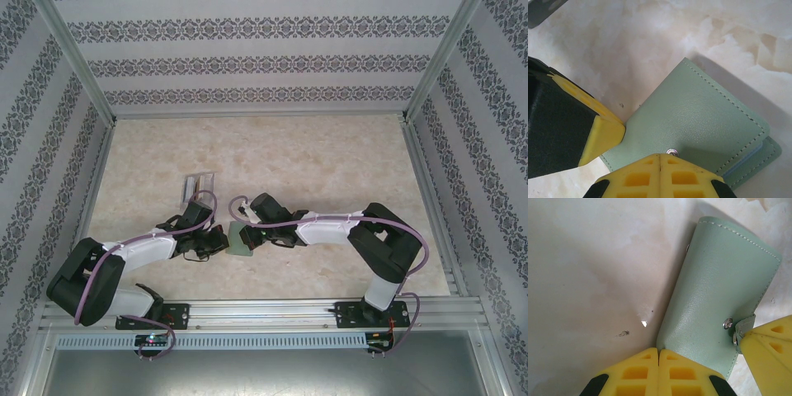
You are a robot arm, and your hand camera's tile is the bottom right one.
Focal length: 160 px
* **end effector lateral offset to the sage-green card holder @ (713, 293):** Right 3.0 cm.
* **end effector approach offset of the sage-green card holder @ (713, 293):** 1.2 cm.
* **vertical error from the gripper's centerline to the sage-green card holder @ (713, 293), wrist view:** Up 3.5 cm.
